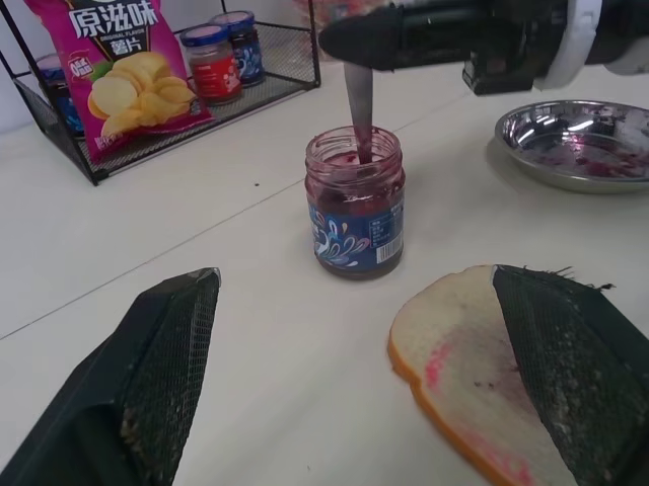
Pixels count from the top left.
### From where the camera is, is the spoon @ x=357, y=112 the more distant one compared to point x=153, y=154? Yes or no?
No

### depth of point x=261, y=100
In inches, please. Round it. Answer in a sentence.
Point x=261, y=100 has a depth from the camera of 20 in.

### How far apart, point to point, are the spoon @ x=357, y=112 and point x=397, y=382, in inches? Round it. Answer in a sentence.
Measured point to point, the spoon @ x=357, y=112 and point x=397, y=382 are 6 in apart.

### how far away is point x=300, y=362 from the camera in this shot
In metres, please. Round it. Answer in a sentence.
Along the camera's viewing axis, point x=300, y=362 is 0.22 m out.

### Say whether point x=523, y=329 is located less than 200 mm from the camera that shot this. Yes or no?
Yes

